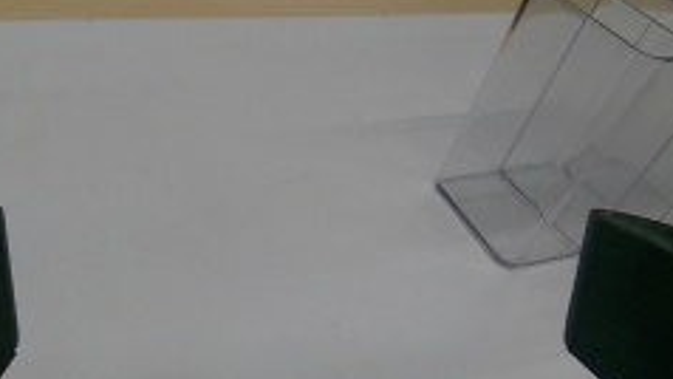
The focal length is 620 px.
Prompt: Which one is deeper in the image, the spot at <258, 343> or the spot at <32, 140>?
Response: the spot at <32, 140>

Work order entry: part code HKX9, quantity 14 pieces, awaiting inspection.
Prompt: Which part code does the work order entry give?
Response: The part code given is HKX9.

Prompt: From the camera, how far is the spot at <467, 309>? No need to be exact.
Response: around 250 mm

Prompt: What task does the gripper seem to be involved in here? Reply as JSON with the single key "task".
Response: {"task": "possibly reaching toward or handling an item on a table"}

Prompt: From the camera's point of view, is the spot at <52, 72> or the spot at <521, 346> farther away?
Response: the spot at <52, 72>

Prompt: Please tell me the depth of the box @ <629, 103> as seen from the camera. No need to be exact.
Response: around 224 mm

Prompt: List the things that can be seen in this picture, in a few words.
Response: Clear plastic container, white surface, tan strip, dark gripper fingers

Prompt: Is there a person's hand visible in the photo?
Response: No, there is no hand visible in the photo.

